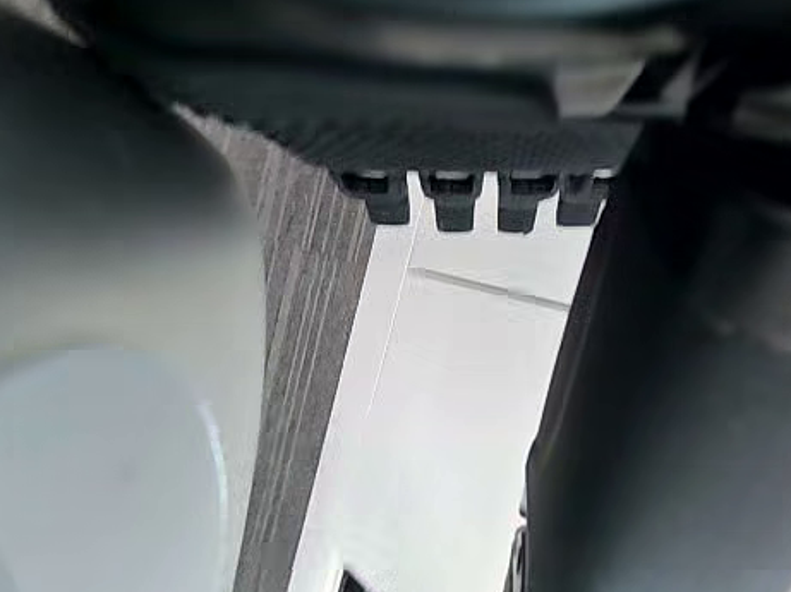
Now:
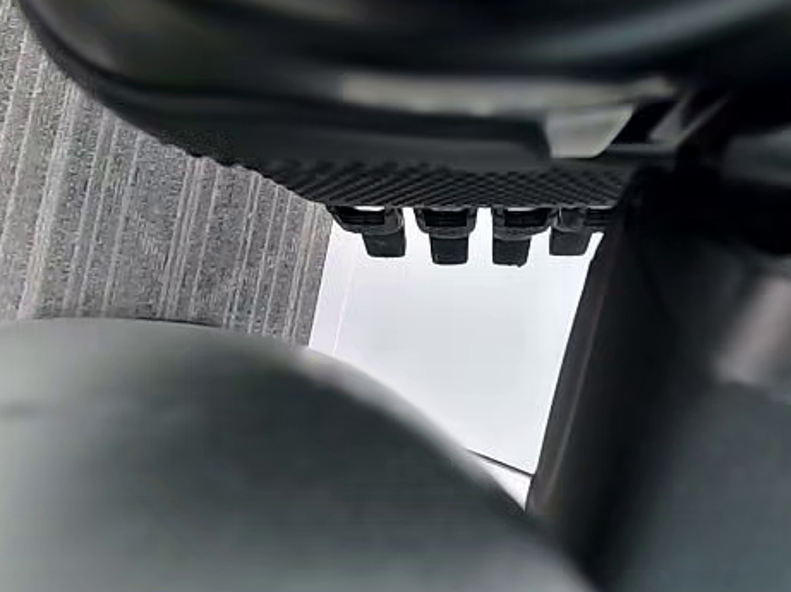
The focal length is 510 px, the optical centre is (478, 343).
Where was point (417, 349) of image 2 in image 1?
[513, 258]
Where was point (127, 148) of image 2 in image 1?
hidden
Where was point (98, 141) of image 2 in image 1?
hidden
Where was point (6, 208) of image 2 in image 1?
hidden
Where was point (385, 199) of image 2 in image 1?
on the gripper
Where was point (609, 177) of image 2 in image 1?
on the gripper
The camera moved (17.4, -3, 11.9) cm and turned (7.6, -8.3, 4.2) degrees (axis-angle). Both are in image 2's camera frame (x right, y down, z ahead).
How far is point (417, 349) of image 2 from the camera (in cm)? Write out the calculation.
In image 1: (513, 258)
Lens distortion: small
Corrected for the turn = (513, 258) rotated by (-7.6, 8.3, -4.2) degrees = (584, 320)
Shift in x = 584 - 417 = 167 px
Pixels from centre = 584 - 478 = 106 px
Depth = (focal length × move right - pixels from centre × move ahead) / shift = (510 × 17.4 - 106 × 11.9) / 167 = (8874 - 1261.4) / 167 = 7612.6 / 167 = 45.6 cm
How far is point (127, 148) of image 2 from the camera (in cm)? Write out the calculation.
In image 1: hidden, so can't triangulate
Depth ≈ 56.5 cm
